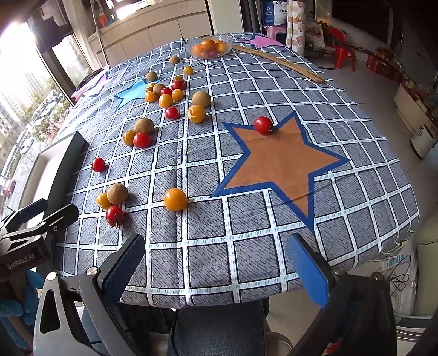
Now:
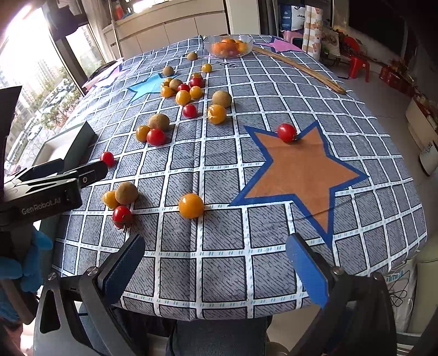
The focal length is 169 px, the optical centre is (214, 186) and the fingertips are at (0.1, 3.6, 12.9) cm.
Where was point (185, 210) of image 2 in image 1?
[169, 204]
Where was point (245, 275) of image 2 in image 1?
[228, 260]
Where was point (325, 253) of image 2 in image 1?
[306, 236]
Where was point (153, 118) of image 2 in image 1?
[138, 123]
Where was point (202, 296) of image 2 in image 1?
[190, 283]
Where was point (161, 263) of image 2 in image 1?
[151, 254]
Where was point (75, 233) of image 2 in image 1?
[73, 236]
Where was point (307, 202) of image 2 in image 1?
[286, 188]
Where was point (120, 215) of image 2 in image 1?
[112, 214]
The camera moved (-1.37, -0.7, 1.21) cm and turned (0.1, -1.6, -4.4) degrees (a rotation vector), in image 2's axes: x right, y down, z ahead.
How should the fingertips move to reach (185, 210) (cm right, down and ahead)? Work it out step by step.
In image 1: (169, 204)
Lens distortion: too large to triangulate
Estimated depth ≈ 14.0 cm
Right of the camera = (x - centre x) × depth / focal length = (185 - 214) × 14.0 / 169 = -2.4 cm
Down from the camera = (y - centre y) × depth / focal length = (210 - 186) × 14.0 / 169 = 2.0 cm
Offset = (right, down, depth) - fingertips = (-2.4, 2.0, 14.0) - (0.1, 3.6, 12.9) = (-2.5, -1.6, 1.1) cm
Is that point where the fingertips would close? maybe
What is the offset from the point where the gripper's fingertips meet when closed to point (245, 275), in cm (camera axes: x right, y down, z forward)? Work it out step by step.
In image 1: (228, 260)
Lens distortion: too large to triangulate
Estimated depth ≈ 11.6 cm
Right of the camera ≈ 2.3 cm
Down from the camera ≈ 6.8 cm
Offset = (right, down, depth) - fingertips = (2.3, 6.8, 11.6) - (0.1, 3.6, 12.9) = (2.2, 3.2, -1.3) cm
Is that point where the fingertips would close? no
